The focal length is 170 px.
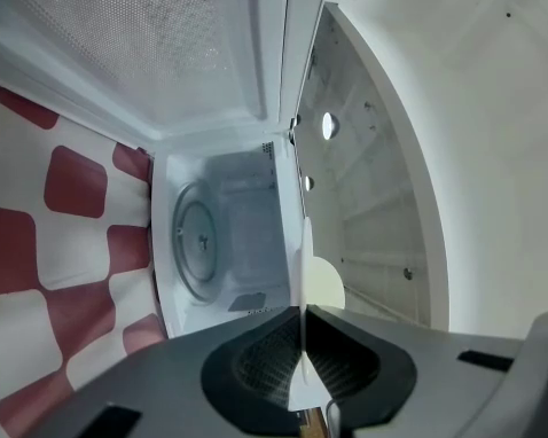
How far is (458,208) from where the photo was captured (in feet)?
2.994

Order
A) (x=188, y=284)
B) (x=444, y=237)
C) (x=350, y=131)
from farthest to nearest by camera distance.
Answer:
(x=350, y=131), (x=444, y=237), (x=188, y=284)

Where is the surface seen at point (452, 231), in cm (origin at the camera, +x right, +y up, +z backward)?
(130.9, -9.2, -89.1)

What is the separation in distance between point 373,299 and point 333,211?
2.820m

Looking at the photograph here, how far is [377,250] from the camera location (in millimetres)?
3346

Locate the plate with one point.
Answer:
(304,267)

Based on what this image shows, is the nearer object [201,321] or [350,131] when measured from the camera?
[201,321]

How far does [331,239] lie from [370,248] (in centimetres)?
161.5

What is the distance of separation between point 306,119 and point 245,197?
6014 millimetres

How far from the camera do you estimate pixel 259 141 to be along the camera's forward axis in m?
0.258

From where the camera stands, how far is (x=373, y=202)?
3.364 m

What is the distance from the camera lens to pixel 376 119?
2.698m

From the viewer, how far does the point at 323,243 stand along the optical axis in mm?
5223

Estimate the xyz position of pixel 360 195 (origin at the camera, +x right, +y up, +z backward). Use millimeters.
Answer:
(2079, 576, -3830)

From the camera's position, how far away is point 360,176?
145.70 inches

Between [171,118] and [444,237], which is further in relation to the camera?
[444,237]

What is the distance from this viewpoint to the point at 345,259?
4912 mm

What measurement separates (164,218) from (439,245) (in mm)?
1540
